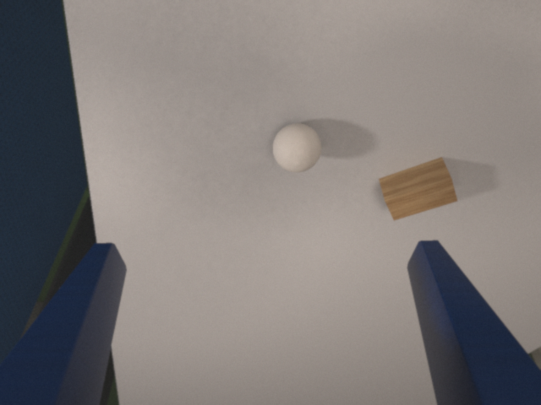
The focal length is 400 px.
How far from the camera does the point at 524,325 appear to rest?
1.994ft

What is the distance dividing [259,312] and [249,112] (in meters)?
0.339

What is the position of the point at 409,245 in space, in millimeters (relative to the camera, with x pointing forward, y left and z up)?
(460, -159, -49)

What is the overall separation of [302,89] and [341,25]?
2.15 inches

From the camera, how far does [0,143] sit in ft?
2.836

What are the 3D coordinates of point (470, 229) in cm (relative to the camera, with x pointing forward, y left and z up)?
(44.0, -21.9, -3.0)

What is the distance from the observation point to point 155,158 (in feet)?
1.190

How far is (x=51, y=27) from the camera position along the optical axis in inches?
40.34

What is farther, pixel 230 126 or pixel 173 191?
pixel 173 191

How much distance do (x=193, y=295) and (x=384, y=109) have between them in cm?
35.3

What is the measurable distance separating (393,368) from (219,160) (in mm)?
568

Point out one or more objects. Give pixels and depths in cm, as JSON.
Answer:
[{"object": "block", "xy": [418, 189], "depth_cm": 35.3}, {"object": "ball", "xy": [297, 148], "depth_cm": 31.0}]

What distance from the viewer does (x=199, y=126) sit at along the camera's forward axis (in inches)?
13.30

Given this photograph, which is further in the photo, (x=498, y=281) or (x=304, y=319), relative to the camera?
(x=304, y=319)

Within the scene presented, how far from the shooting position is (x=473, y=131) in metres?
0.342

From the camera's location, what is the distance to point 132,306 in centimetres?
56.1

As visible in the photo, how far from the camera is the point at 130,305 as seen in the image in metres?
0.559

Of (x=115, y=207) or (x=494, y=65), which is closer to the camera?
(x=494, y=65)
